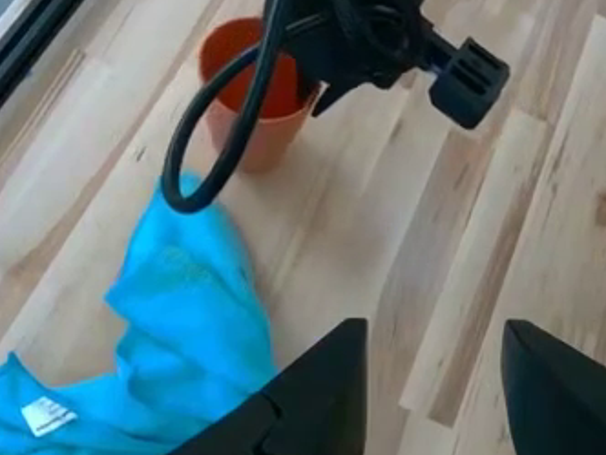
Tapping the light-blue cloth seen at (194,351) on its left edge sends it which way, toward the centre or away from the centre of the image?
Toward the centre

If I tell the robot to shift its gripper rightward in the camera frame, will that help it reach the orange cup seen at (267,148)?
No

